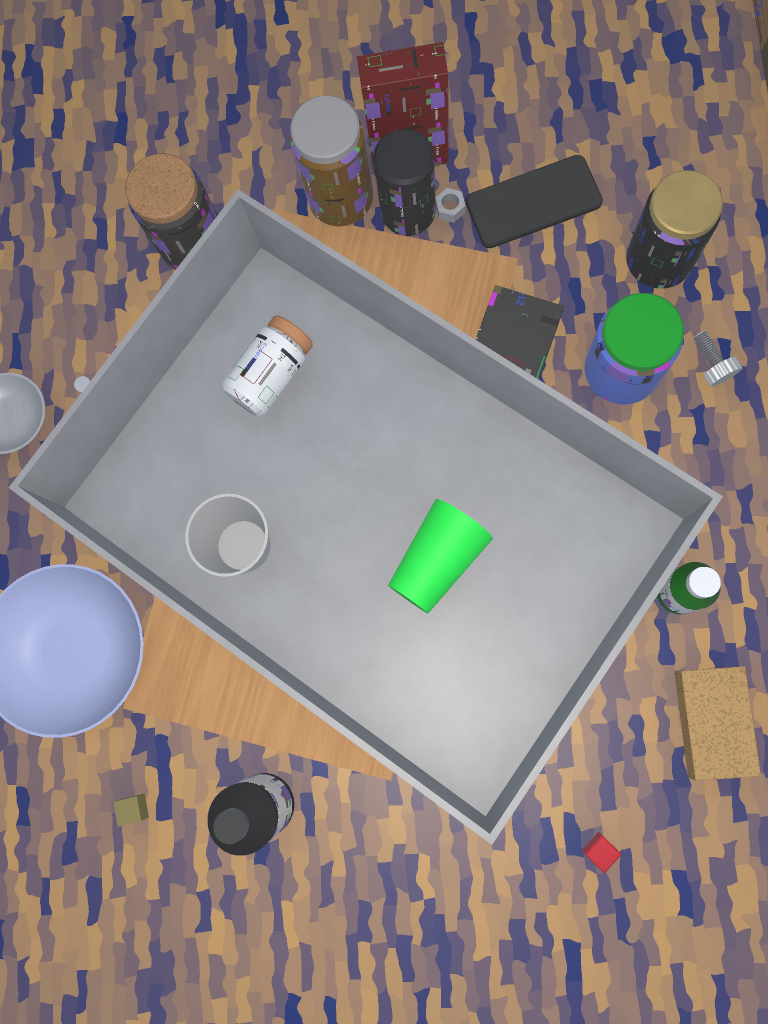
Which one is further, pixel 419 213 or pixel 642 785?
pixel 419 213

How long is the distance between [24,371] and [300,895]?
2.237 ft

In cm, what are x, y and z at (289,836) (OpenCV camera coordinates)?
(-10.1, 34.7, 98.4)

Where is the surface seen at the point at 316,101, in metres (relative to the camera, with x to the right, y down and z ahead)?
(-0.072, -0.435, 0.975)

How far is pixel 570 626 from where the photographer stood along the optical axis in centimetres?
99.9

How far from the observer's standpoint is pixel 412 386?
3.485 feet

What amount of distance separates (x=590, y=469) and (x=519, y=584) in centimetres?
15.3

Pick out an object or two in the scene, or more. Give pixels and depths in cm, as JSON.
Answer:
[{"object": "nut", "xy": [446, 197], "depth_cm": 109.5}, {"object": "can", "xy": [405, 181], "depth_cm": 98.2}]

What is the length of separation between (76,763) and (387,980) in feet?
1.330

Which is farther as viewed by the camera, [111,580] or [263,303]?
[263,303]

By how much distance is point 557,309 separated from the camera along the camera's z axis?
1.048m

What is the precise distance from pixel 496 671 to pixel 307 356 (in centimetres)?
42.1

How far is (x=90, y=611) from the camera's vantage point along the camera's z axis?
3.409ft

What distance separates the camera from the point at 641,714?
98.0 centimetres

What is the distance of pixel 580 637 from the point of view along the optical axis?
3.270ft

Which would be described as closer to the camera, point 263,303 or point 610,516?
point 610,516

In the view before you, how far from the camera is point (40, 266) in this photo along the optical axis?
44.41 inches

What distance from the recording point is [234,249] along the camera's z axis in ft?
3.455
